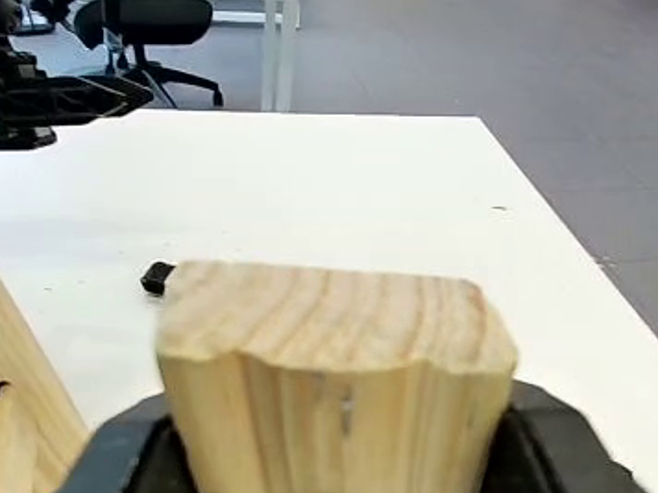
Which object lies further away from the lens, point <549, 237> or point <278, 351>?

point <549, 237>

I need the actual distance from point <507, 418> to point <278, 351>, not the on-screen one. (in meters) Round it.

0.03 m

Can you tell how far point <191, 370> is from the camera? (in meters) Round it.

0.07 m

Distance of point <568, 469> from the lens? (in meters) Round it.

0.06 m

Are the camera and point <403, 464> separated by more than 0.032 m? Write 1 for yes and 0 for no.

1

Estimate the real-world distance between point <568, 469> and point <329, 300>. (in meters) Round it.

0.04 m

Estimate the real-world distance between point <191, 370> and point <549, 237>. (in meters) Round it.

0.59 m

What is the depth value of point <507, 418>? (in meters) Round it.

0.07 m

